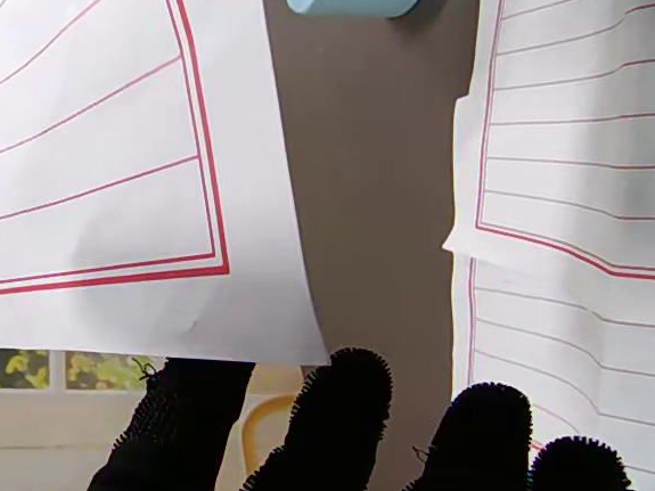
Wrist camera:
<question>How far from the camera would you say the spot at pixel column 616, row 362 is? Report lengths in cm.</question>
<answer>22.8 cm</answer>
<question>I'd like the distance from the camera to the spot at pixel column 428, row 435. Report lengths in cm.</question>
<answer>36.4 cm</answer>
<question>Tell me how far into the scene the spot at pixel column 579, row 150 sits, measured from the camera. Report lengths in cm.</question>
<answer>26.0 cm</answer>
